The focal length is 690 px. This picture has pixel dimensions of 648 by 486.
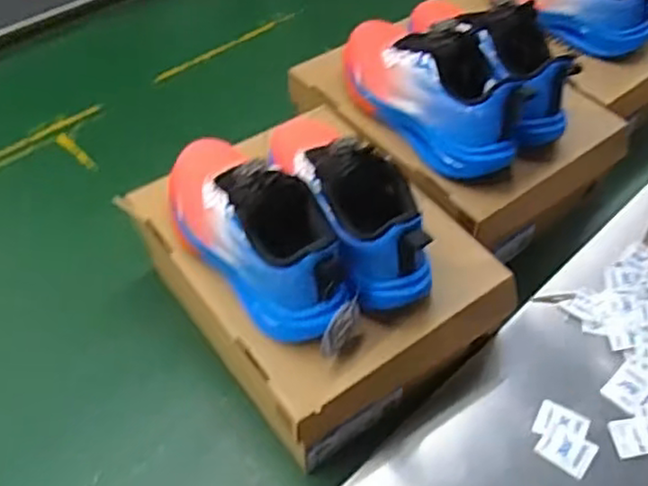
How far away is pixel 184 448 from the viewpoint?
2.111ft

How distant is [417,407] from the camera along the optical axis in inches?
25.61

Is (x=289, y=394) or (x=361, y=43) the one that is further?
(x=361, y=43)

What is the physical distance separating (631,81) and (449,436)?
1.827 feet

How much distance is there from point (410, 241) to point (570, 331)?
25.6 cm

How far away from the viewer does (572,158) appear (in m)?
0.719

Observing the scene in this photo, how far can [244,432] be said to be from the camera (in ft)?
2.149

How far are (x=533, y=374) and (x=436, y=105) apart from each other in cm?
27.6

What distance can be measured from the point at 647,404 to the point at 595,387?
0.160 ft

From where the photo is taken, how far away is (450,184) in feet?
2.263

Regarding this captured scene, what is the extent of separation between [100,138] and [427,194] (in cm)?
45.5

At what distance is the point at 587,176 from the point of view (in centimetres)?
74.7

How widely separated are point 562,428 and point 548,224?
0.285 meters

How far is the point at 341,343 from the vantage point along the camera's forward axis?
0.567 metres

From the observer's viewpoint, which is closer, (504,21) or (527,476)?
(527,476)

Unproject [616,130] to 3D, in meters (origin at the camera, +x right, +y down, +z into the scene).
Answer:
(0.328, -0.127, 0.741)

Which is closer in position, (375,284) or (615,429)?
(375,284)

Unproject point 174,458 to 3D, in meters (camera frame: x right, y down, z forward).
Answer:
(-0.133, 0.193, 0.637)

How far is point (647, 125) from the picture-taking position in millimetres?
955

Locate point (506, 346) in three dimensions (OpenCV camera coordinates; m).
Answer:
(0.179, 0.102, 0.661)

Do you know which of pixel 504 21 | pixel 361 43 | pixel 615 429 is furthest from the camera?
pixel 361 43

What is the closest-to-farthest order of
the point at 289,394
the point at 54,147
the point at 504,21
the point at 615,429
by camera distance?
the point at 289,394 < the point at 615,429 < the point at 504,21 < the point at 54,147

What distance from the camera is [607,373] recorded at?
0.647 m
